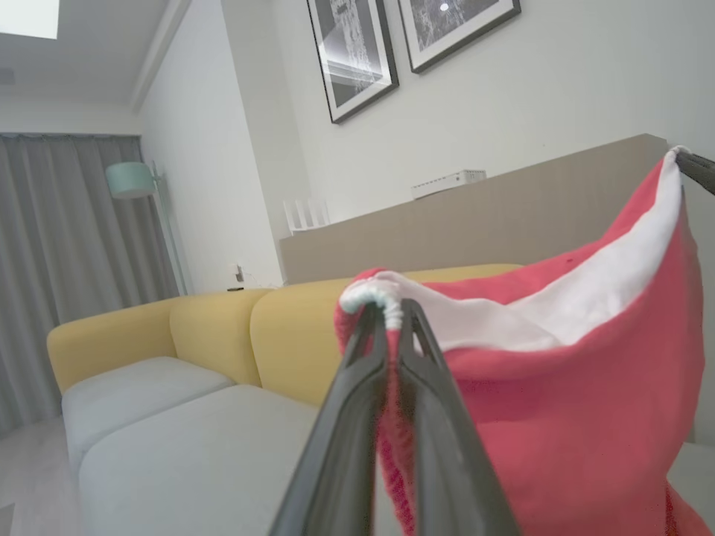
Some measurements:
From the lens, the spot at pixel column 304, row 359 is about 1.2 m away.
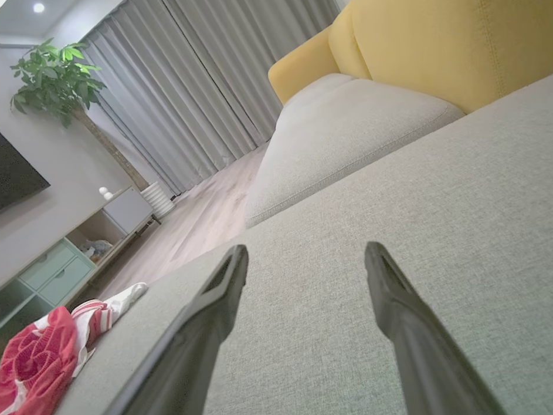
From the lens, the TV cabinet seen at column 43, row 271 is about 2.0 m away.
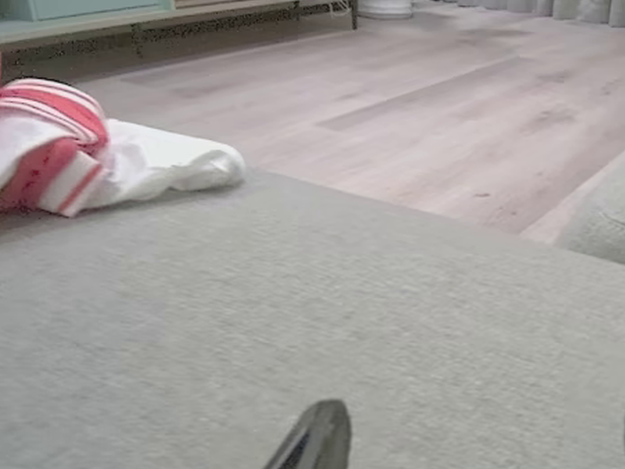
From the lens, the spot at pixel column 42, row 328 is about 0.3 m away.
